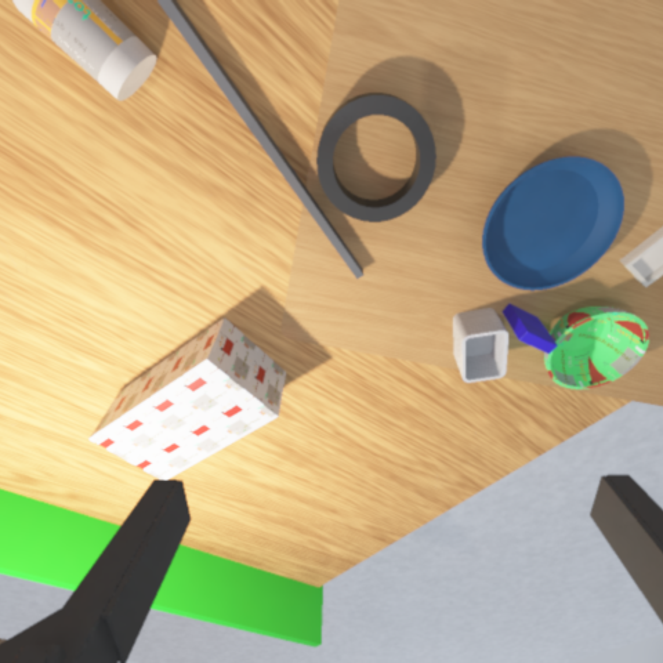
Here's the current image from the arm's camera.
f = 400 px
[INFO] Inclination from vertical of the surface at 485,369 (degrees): 0 degrees
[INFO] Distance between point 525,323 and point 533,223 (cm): 10.6 cm
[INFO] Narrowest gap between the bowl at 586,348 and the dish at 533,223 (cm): 4.0 cm
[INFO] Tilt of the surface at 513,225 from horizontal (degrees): 0 degrees
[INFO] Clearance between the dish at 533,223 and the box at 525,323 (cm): 2.9 cm
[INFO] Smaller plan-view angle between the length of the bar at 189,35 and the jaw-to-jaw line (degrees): 58 degrees
